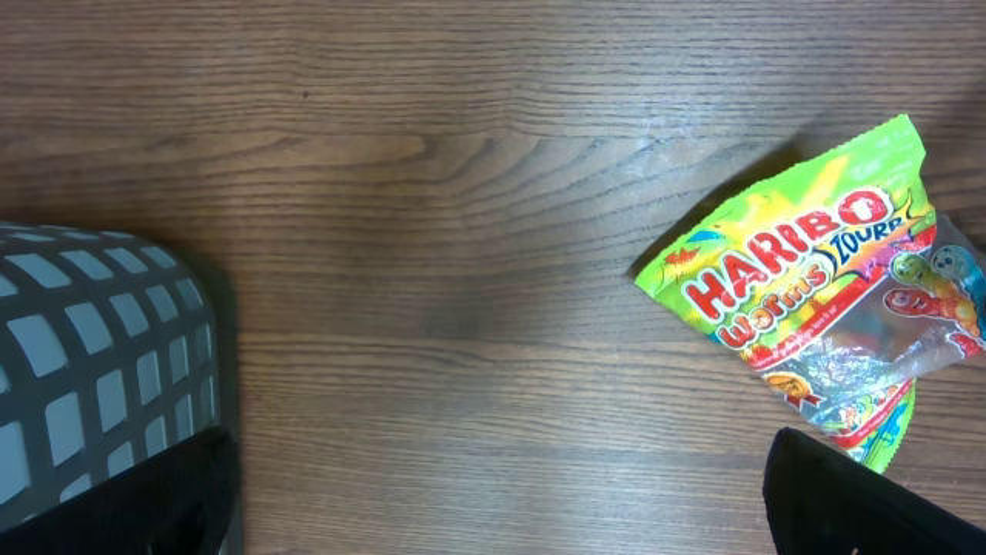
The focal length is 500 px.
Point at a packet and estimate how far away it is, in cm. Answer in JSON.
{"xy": [823, 276], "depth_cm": 26.2}
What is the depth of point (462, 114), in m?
0.285
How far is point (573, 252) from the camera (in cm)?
29.6
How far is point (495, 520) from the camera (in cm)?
33.8
